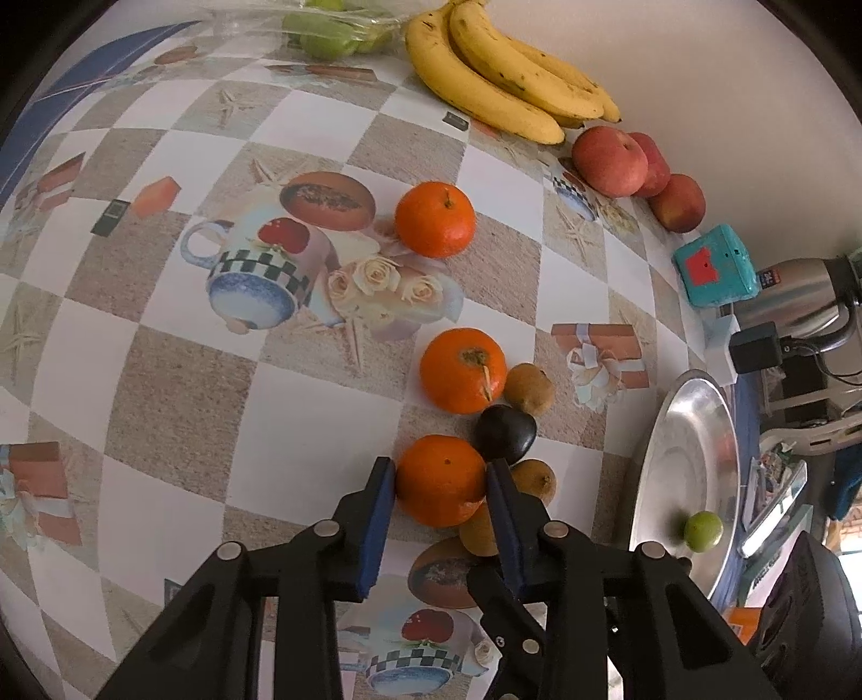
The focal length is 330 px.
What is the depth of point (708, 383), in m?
0.210
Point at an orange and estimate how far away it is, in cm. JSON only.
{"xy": [441, 472], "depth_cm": 11.4}
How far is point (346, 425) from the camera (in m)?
0.133
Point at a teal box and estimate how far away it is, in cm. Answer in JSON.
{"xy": [707, 280], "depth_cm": 25.5}
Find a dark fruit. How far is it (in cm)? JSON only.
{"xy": [504, 433], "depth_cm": 13.9}
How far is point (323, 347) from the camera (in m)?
0.135
